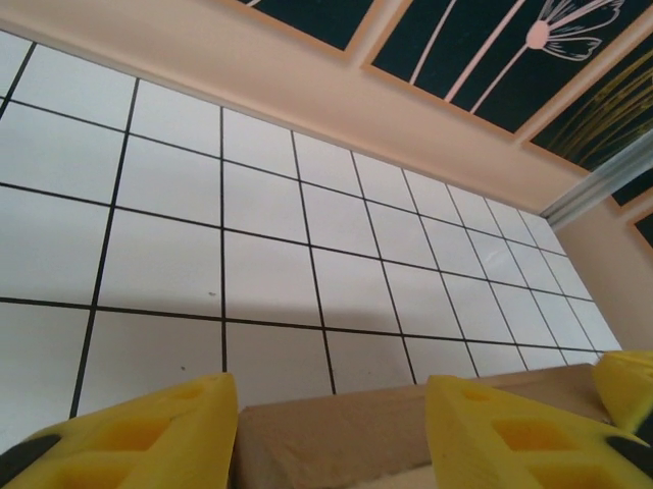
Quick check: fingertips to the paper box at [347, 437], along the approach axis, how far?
2.7 cm.
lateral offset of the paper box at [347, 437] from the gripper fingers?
Right 0.6 cm.
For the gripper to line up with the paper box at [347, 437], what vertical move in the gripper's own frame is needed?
Down 4.9 cm.
